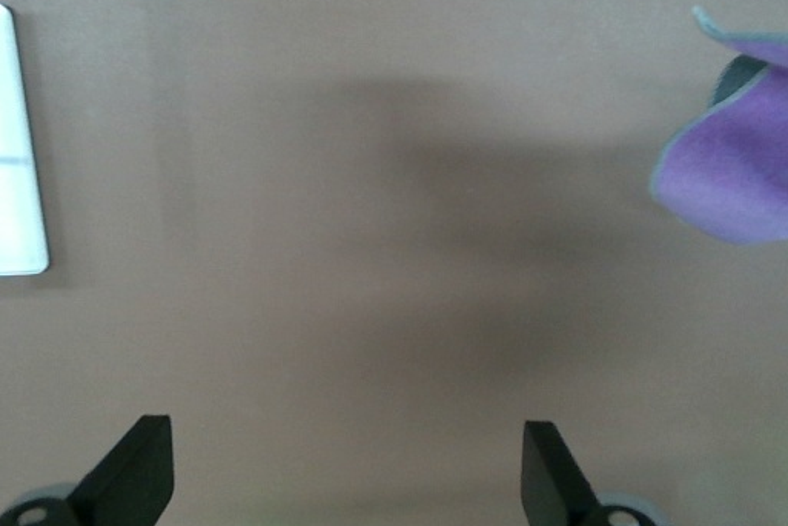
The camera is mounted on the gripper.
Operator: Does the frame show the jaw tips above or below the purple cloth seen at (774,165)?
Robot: below
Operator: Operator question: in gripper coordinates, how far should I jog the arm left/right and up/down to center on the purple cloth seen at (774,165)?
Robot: 210 mm to the right / 83 mm up
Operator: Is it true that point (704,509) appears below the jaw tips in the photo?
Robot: yes
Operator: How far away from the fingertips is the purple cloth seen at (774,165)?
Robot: 270 mm
